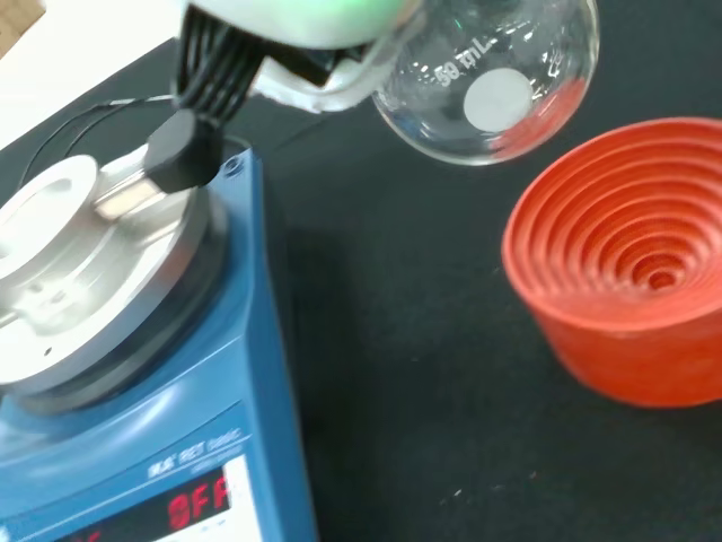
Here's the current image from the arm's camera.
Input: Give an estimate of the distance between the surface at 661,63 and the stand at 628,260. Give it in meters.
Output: 0.135 m
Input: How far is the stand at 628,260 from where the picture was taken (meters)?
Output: 0.278 m
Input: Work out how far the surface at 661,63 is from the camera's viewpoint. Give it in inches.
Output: 13.9 in
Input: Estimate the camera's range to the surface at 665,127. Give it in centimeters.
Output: 26.2 cm
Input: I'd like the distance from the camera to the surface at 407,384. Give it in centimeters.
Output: 30.8 cm
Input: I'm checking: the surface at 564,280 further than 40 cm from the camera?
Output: no
